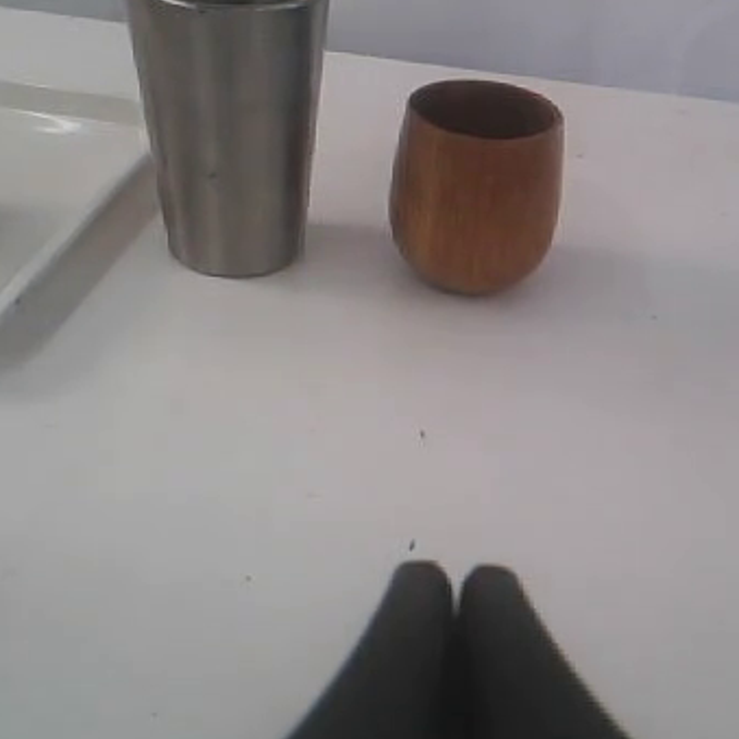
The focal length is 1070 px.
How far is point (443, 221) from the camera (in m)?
0.461
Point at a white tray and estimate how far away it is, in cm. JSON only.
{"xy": [46, 155], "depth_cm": 56.9}
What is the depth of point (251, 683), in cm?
30.8
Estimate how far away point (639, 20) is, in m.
0.732
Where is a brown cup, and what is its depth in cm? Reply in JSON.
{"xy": [478, 166], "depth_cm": 44.3}
